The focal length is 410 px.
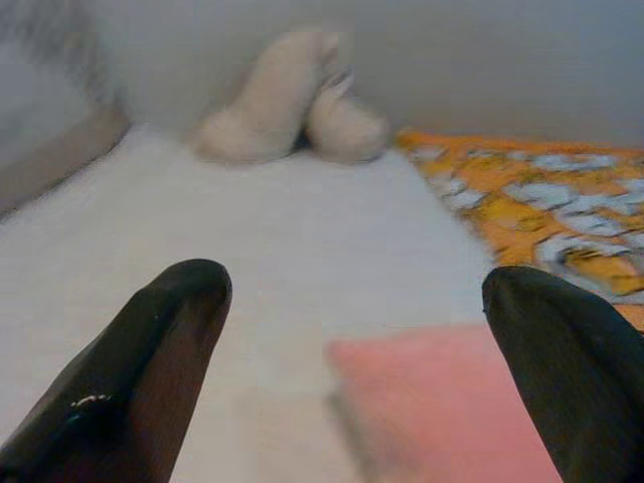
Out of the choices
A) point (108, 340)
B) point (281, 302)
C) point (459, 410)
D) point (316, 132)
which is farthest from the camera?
point (316, 132)

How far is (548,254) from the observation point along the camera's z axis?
66.1 cm

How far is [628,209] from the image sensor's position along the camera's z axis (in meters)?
0.83

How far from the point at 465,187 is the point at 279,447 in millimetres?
696

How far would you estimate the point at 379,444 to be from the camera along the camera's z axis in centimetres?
28.4

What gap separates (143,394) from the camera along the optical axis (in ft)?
0.20

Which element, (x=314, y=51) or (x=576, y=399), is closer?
(x=576, y=399)

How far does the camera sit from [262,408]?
388mm

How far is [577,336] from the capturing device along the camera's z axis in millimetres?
69

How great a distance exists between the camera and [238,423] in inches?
14.64

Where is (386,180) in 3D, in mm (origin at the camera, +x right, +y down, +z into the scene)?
(131, -142, 919)

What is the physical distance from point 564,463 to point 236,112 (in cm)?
99.5

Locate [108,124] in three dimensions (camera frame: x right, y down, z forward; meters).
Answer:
(-0.526, -0.287, 0.973)

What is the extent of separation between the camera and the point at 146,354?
6.4 cm

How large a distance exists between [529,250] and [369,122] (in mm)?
493

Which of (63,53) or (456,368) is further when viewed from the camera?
(63,53)

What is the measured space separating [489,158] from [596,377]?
3.559 ft

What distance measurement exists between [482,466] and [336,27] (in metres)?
1.01

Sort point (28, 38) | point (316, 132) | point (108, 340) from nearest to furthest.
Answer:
point (108, 340), point (28, 38), point (316, 132)

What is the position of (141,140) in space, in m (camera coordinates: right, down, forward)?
(-0.480, -0.267, 1.048)

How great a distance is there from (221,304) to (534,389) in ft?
0.23

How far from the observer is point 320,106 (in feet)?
3.19

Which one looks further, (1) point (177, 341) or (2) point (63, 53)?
(2) point (63, 53)
